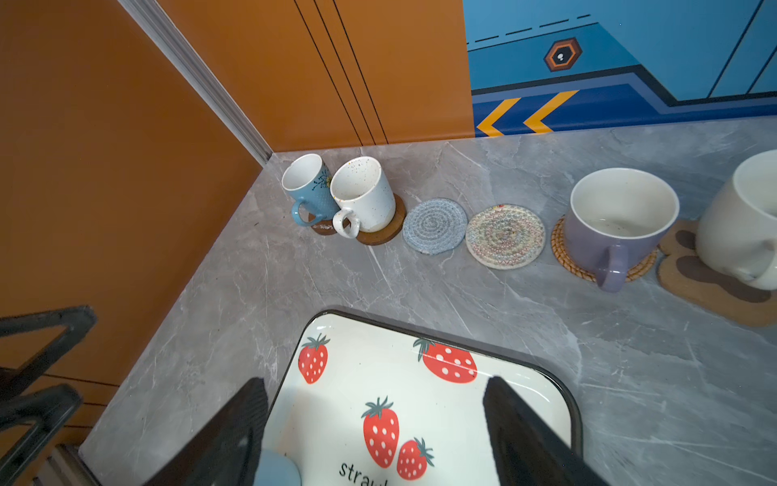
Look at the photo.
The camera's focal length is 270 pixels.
From the image, the width of the speckled white ceramic mug at (373, 216) is estimated at 85 millimeters.
Of the lavender mug at (624, 205) and the speckled white ceramic mug at (373, 216), the lower depth value goes to the lavender mug.
From the viewpoint of this photo, the brown wooden disc coaster at (686, 274) is 300 millimeters away.
